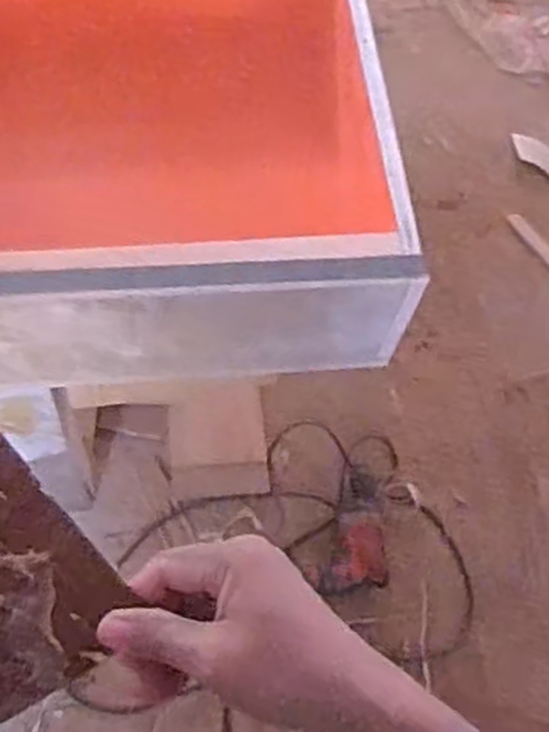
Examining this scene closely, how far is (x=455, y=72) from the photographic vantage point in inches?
82.14

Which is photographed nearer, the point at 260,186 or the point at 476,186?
the point at 260,186

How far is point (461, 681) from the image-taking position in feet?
4.971

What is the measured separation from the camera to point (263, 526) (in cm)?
161.3

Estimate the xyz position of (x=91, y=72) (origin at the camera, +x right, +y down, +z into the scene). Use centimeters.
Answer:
(-20.3, -32.4, 95.8)

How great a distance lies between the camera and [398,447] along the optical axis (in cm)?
167.6

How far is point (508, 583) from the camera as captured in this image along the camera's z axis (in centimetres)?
160.1

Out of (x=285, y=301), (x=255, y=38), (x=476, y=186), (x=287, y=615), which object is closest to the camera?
(x=287, y=615)

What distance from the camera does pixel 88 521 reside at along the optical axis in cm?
156.2

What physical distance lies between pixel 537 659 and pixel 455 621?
6.18 inches

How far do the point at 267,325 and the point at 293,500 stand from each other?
3.082 feet

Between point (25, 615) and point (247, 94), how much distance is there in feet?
2.408

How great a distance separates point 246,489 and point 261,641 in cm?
124.6

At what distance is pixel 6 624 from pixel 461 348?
1461 mm

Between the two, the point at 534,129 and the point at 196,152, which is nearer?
the point at 196,152

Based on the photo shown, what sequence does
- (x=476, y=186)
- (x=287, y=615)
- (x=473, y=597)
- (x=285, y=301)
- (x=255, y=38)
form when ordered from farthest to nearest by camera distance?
1. (x=476, y=186)
2. (x=473, y=597)
3. (x=255, y=38)
4. (x=285, y=301)
5. (x=287, y=615)

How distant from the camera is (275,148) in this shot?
1022 millimetres

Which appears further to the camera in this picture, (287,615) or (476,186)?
(476,186)

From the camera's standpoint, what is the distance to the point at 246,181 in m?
1.035

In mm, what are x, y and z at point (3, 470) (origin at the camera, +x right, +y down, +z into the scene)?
(-135, 52, 419)

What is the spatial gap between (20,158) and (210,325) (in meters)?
0.391

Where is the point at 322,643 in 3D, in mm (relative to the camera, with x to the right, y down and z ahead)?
(23, 133, 407)

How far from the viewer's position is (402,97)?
198.5 cm
